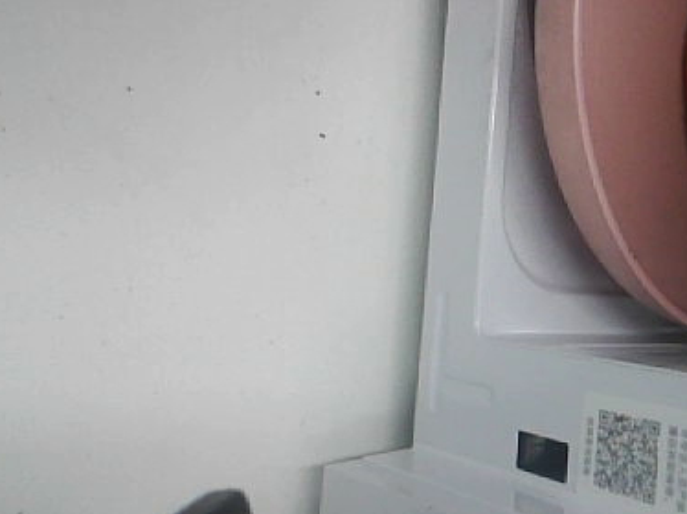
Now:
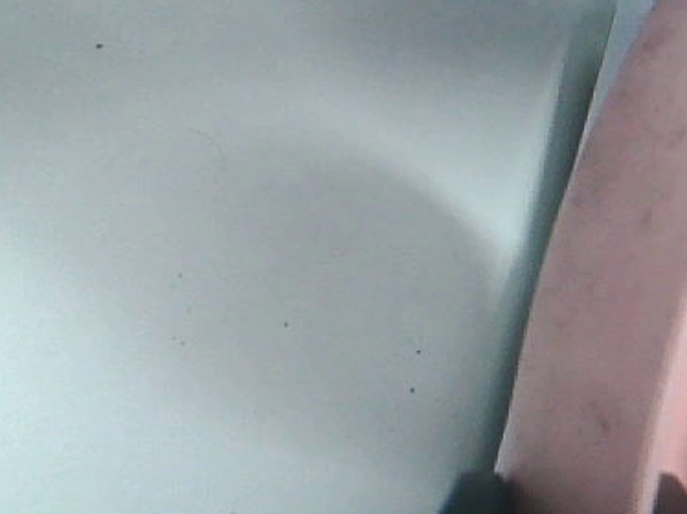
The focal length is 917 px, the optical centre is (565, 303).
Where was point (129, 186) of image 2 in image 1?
out of view
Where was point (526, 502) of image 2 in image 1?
moved
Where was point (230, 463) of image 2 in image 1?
[94, 223]
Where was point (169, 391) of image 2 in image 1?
out of view
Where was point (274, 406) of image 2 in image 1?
[138, 158]
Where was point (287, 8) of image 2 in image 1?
out of view
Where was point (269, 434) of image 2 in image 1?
[138, 189]
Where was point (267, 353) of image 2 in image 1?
[112, 99]
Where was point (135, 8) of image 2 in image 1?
out of view
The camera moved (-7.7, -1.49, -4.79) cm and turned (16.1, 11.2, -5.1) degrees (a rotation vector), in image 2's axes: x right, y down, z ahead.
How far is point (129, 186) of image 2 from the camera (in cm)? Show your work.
In image 1: out of view, so can't triangulate
Estimated depth ≈ 24.0 cm
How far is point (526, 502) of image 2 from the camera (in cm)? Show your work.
In image 1: it moved, so can't triangulate
Estimated depth ≈ 10.2 cm
